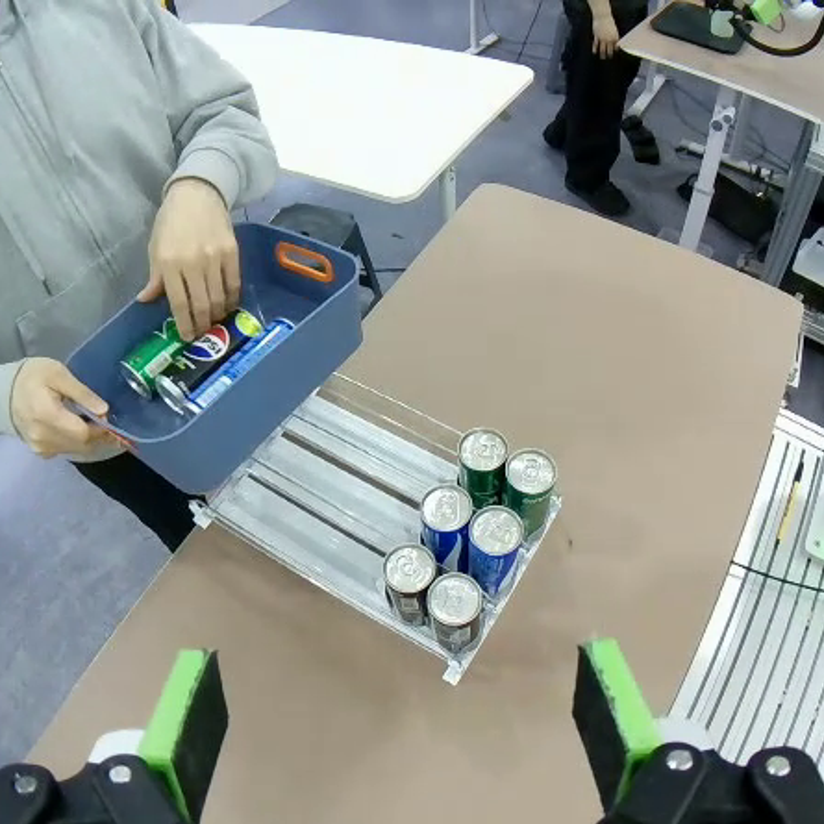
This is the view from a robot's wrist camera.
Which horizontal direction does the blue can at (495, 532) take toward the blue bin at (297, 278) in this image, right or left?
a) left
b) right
a)
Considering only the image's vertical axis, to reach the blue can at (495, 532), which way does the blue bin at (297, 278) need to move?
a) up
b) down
b)
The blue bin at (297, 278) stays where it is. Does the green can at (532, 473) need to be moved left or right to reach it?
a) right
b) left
b)
